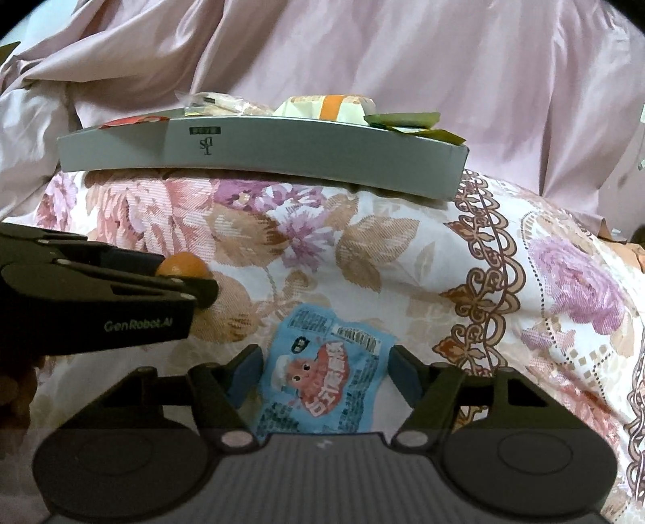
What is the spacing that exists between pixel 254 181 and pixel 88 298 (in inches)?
5.47

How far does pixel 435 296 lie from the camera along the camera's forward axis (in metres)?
0.171

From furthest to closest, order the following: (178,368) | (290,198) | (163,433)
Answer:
(290,198) > (178,368) > (163,433)

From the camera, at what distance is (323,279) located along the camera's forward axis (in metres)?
0.188

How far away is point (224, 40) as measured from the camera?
0.321 meters

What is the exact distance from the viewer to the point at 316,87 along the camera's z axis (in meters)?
0.405

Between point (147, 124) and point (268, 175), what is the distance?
98 mm

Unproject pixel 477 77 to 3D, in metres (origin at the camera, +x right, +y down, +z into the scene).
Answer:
(0.239, -0.318, 0.344)

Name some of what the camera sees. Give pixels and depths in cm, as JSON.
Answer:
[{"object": "tray", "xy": [282, 149], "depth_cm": 16.8}, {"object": "fruit", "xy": [182, 264], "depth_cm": 17.2}, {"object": "blue snack packet", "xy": [323, 379], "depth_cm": 12.9}]

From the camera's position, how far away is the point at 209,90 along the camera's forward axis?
0.388 metres

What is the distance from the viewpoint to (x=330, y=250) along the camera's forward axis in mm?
175

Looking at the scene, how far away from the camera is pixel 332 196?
0.179 m

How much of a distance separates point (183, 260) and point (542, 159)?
22.91 inches

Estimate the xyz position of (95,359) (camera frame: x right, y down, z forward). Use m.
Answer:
(-0.146, 0.050, 0.143)

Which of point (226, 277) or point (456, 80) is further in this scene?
point (456, 80)

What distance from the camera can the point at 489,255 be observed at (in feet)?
0.513

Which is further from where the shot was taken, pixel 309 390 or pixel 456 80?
pixel 456 80

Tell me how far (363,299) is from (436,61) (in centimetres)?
39.8
